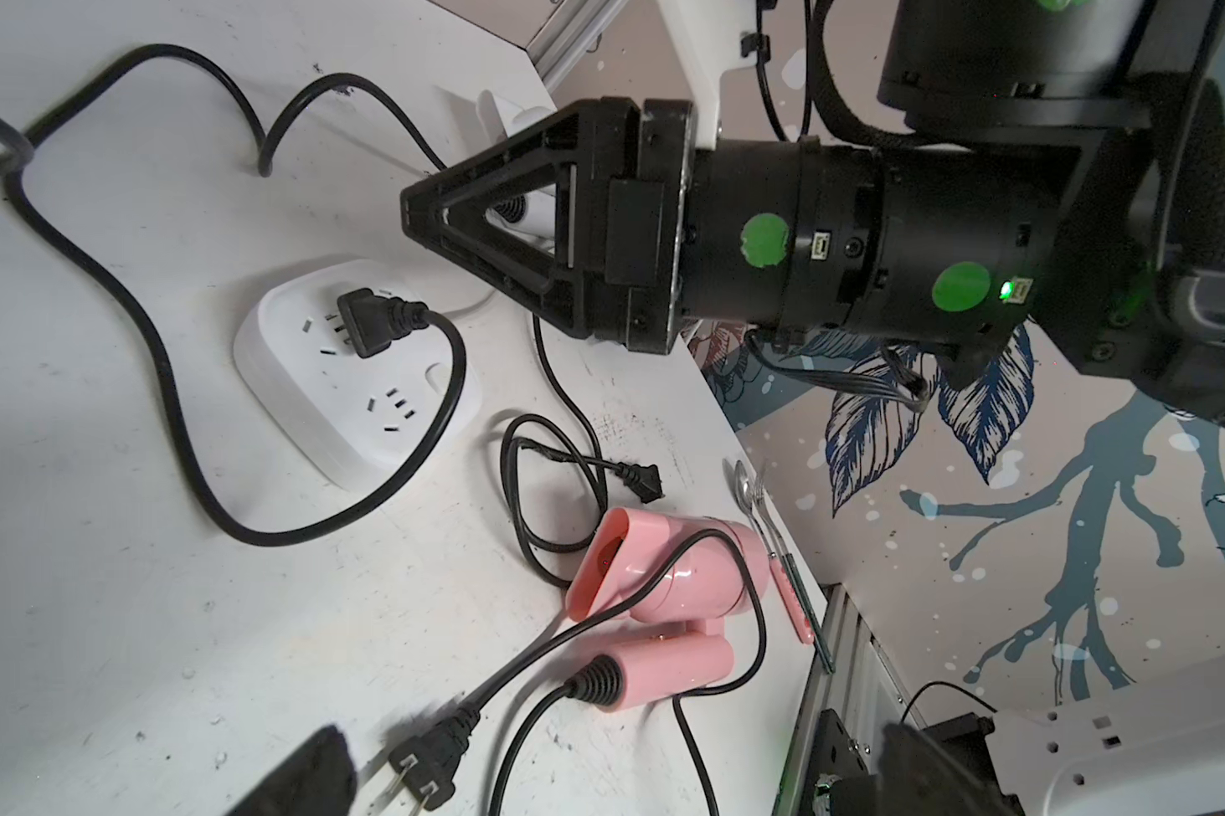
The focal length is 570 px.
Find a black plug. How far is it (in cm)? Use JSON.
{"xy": [377, 321], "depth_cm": 25.7}
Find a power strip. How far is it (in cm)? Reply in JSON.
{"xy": [355, 408], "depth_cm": 25.2}
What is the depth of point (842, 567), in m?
0.705
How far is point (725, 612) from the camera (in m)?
0.383
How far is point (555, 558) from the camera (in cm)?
34.8
